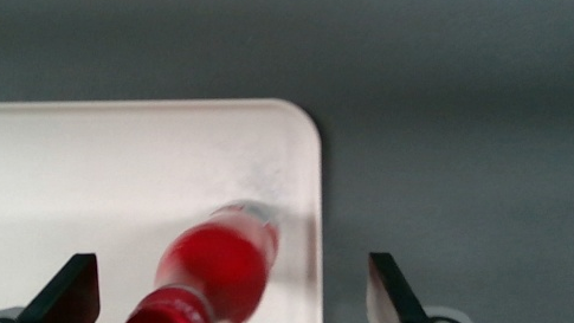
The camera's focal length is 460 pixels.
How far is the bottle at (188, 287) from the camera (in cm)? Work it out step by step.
Physical span ≈ 4.5 cm
Opposite edges: (157, 270), (246, 319)
Span in the image = √((246 − 157)² + (319 − 270)²) = 102 px
Depth = focal length × physical span / span in the image = 460 × 4.5 / 102 = 20.3 cm
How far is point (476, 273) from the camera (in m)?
0.310
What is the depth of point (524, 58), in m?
0.323
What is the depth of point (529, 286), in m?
0.306
